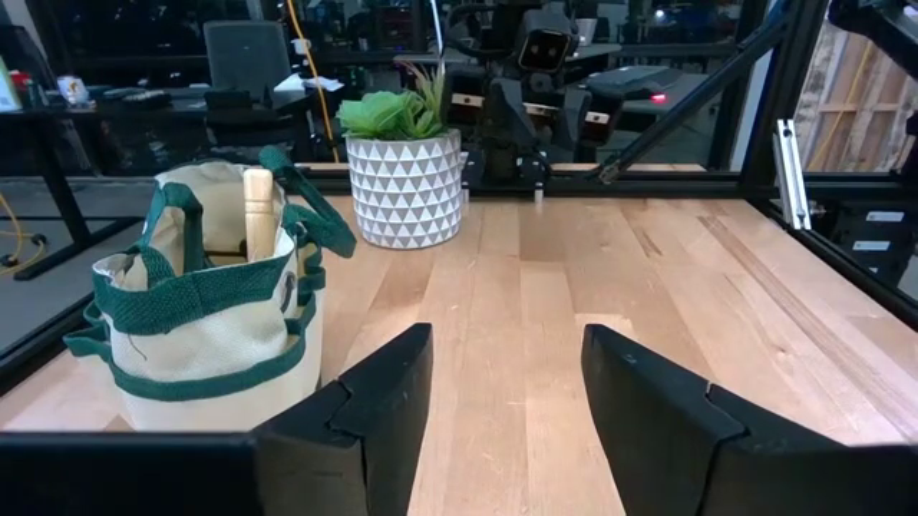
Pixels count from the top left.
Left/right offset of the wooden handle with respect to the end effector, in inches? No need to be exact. left: 5 in
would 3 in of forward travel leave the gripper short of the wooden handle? yep
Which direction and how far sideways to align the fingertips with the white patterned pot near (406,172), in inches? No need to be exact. left: 3 in
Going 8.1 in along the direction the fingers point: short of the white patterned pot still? yep
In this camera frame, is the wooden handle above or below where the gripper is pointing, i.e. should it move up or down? up
